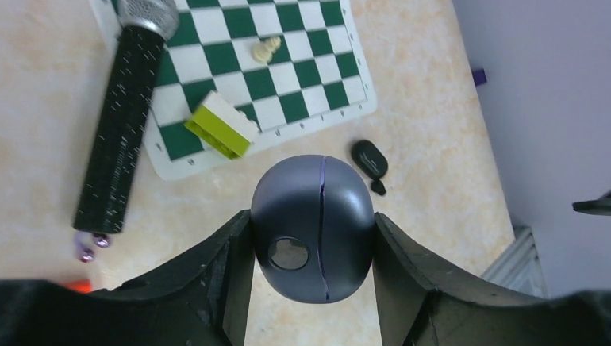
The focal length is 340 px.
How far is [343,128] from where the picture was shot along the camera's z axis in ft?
1.59

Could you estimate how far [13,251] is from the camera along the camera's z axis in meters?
0.28

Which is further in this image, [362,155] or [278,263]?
[362,155]

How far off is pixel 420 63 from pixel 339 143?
241 mm

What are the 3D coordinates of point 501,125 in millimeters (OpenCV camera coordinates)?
(430, -103, 739)

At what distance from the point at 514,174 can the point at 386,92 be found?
0.43 m

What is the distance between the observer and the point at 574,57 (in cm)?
59.9

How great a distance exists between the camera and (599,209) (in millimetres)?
177

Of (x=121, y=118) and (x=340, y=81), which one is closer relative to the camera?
(x=121, y=118)

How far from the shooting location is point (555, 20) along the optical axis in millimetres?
601

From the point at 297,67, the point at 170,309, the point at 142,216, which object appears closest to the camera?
the point at 170,309

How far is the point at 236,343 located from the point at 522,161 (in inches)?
31.48

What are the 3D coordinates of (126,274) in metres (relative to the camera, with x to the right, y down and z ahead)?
(-0.169, 0.097, 0.324)

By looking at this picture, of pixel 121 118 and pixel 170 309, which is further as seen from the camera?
pixel 121 118

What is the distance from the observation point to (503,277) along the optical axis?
0.69m

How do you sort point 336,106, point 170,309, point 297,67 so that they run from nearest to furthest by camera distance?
point 170,309
point 297,67
point 336,106

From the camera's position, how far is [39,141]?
0.30m

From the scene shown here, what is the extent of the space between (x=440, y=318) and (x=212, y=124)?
317 millimetres

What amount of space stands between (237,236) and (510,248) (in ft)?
2.54

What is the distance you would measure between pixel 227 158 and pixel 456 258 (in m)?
0.46

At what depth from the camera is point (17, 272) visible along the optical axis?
28.2 cm

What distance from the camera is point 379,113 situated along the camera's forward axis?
0.53m

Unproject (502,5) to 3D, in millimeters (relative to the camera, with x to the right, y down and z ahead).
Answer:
(384, -325, 656)
